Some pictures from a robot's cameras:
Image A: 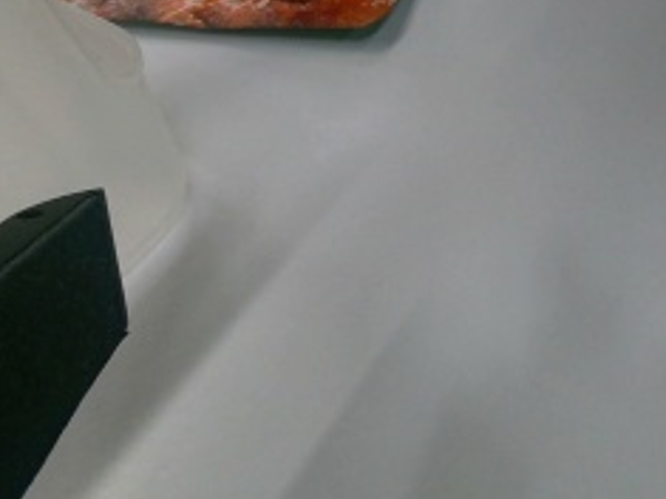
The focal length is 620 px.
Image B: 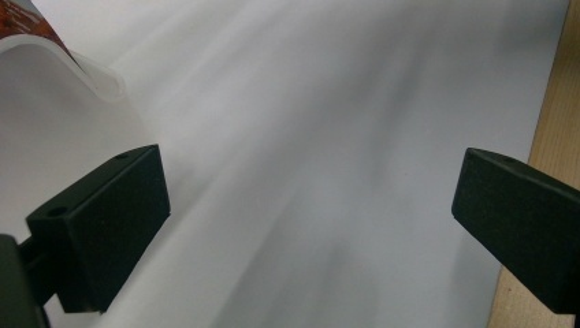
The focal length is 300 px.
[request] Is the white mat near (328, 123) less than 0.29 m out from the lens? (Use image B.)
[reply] Yes
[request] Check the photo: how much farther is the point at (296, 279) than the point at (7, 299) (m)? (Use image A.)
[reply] 0.100 m
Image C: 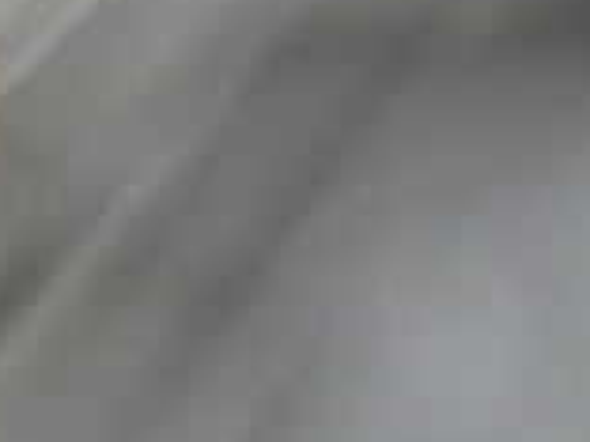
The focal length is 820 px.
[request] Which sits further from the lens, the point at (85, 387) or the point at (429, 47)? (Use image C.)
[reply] The point at (429, 47)
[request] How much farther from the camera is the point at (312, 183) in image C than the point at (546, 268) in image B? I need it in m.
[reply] 0.111 m
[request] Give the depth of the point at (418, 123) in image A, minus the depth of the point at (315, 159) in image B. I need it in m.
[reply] 0.027 m
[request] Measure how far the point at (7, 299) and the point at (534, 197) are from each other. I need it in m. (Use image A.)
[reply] 0.135 m
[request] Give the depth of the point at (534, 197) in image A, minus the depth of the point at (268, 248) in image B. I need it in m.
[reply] 0.029 m
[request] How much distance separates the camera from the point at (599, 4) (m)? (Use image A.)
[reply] 0.204 m
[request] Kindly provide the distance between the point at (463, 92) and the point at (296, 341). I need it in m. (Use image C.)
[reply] 0.069 m
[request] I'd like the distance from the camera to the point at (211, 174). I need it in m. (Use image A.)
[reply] 0.196 m
